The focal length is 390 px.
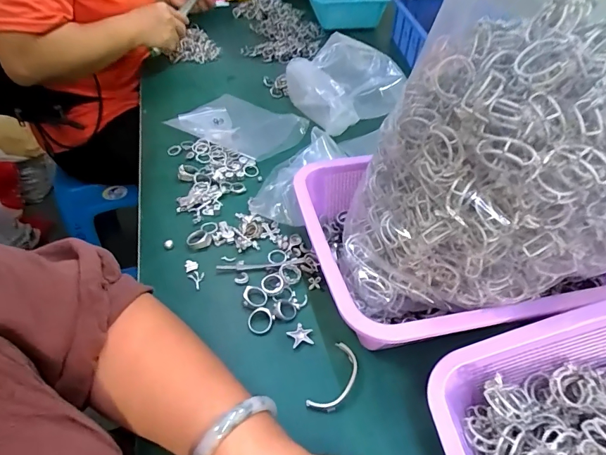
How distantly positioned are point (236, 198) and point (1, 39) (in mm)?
444

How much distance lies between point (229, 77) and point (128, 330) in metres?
0.582

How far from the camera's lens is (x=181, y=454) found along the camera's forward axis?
0.265m

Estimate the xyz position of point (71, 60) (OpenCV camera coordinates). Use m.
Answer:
(-0.371, -0.267, 0.605)

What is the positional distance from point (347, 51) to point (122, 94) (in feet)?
1.521

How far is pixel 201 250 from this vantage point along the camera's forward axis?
43.6 cm

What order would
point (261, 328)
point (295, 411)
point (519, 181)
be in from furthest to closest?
point (261, 328), point (295, 411), point (519, 181)

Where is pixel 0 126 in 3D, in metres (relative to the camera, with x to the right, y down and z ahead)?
(-1.008, -0.336, 1.245)

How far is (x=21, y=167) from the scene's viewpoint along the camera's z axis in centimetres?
135.2

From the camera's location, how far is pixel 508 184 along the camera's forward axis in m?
0.231

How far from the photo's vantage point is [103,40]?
0.669m

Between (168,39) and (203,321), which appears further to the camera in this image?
(168,39)

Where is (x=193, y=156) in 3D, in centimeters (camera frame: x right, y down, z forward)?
(-15.9, -10.2, 55.8)

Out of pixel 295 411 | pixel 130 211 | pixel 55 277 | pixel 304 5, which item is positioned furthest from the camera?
pixel 130 211

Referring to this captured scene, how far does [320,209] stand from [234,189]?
0.127 m

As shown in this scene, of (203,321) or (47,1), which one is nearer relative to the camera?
(203,321)

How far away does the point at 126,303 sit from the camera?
0.296 metres

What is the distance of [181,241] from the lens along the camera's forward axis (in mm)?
442

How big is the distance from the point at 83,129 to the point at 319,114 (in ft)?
1.459

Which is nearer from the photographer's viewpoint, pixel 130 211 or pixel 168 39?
pixel 168 39

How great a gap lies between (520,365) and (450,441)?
0.269 ft

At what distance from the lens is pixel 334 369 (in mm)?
348

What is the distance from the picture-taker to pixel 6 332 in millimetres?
202
